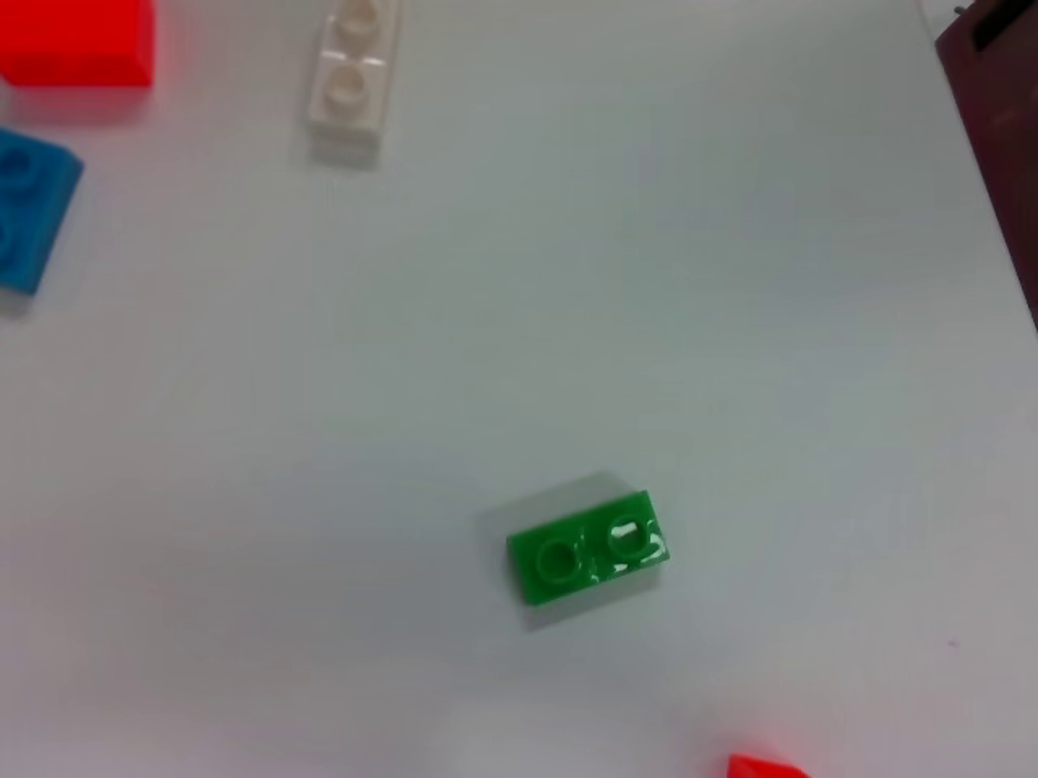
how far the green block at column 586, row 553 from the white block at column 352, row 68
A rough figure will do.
5 inches.
